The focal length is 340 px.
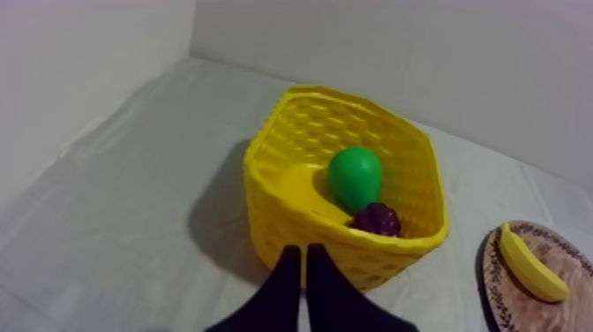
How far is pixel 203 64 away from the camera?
0.65 metres

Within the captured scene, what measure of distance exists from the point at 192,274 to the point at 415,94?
1.713 ft

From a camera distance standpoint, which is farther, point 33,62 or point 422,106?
point 422,106

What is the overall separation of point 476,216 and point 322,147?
0.23 metres

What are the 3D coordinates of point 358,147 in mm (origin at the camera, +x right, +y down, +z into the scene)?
(75, -26, 407)

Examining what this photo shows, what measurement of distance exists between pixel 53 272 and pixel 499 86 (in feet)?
2.43

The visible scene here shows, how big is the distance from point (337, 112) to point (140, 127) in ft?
0.90

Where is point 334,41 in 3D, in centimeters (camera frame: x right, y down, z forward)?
(7.1, -23.7, 59.9)

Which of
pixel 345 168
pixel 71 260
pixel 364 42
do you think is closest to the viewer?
pixel 71 260

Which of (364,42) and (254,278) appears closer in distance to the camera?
(254,278)

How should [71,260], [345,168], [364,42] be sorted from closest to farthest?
[71,260] → [345,168] → [364,42]

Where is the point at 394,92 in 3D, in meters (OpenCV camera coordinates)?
(0.190, -0.148, 0.629)

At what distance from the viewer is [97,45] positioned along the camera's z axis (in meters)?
0.39

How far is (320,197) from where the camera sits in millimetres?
401

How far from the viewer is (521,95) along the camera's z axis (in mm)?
557

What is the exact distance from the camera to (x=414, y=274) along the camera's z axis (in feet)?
1.08

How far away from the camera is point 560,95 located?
1.729 feet

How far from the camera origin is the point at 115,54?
0.43m

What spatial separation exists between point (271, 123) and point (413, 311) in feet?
0.76

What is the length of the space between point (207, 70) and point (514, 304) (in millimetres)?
623

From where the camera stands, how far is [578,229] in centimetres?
44.0

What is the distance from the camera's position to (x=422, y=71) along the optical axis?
591mm

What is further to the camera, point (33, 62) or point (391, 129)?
point (391, 129)
